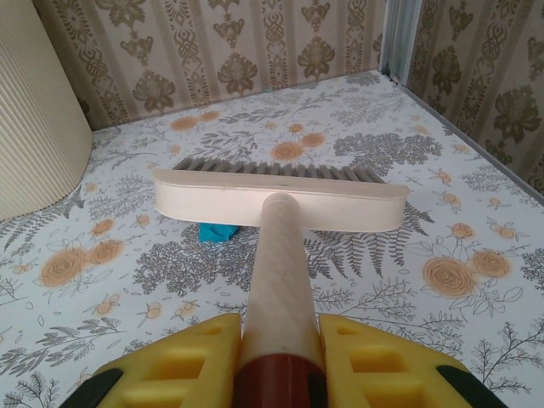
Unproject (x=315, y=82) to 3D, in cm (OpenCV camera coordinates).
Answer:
(7.0, -20.5, 56.3)

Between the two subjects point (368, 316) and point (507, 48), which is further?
point (507, 48)

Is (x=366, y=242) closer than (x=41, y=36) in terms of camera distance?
Yes

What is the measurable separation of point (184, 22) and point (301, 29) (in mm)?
185

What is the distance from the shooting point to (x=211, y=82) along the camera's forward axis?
56.1cm

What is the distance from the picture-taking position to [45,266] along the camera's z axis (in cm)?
33.4

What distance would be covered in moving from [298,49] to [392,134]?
241 mm

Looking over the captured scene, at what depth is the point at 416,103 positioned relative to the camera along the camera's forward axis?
0.485 m

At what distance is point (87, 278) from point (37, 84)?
22.1 centimetres

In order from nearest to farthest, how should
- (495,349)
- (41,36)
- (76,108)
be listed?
1. (495,349)
2. (41,36)
3. (76,108)

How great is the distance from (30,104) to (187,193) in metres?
0.280

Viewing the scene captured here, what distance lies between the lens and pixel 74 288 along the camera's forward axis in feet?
1.022

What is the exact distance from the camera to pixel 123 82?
20.74 inches

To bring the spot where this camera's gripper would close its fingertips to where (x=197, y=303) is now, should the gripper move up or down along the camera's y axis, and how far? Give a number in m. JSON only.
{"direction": "down", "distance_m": 0.051}

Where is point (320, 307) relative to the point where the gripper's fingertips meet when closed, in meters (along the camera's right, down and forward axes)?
(0.037, 0.050, 0.182)

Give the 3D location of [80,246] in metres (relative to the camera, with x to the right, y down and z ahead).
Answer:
(-0.206, 0.046, 0.349)

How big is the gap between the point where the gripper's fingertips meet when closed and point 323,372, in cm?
2.1

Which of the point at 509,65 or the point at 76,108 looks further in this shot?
the point at 76,108

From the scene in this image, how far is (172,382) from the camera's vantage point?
62 mm

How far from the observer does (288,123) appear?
47.9 cm

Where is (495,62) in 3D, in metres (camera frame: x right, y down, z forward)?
(0.280, -0.179, 0.415)

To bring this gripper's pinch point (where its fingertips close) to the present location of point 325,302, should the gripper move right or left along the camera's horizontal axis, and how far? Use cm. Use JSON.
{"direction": "right", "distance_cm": 4.1}

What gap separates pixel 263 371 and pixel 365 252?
25.3 centimetres

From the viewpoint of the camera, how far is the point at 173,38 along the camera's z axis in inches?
19.83

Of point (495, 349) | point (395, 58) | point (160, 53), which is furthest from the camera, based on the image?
point (395, 58)

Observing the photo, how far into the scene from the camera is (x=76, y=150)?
1.407 feet

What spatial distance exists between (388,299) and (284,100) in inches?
14.20
